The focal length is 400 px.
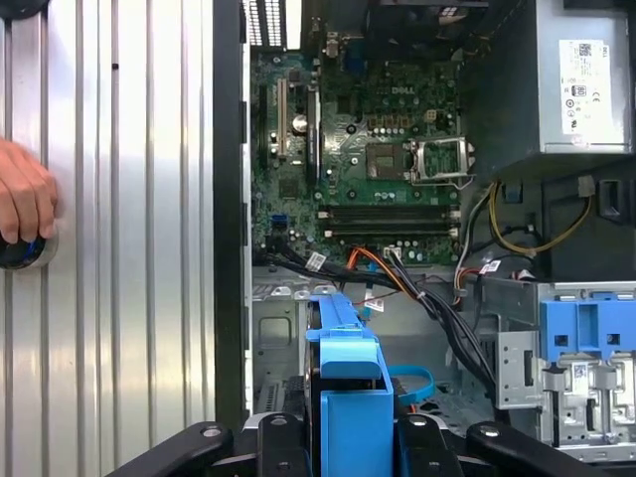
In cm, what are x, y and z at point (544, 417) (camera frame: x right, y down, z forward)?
(18.1, 13.8, 31.0)

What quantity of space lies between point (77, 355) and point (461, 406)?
42.7cm

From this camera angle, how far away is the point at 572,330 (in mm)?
300

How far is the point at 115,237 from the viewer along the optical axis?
0.450 meters

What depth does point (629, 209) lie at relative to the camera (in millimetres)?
319

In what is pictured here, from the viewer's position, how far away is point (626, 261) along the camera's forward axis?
0.330 meters

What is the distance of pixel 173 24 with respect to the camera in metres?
0.462

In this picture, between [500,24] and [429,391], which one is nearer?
[429,391]

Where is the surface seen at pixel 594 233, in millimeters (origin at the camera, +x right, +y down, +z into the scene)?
(267, -11, 373)

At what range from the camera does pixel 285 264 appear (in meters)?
0.387

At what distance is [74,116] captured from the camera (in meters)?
0.451

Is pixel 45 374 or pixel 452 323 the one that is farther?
pixel 45 374

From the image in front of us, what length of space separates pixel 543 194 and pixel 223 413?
43.0cm

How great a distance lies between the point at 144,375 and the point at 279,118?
32.8 cm

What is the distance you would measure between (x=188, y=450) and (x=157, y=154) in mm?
420

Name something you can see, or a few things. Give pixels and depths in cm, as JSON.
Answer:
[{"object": "small round black knob", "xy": [21, 253], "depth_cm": 41.3}]

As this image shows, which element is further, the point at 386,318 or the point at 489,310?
the point at 386,318

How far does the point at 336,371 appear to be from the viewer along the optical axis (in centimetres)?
11.2
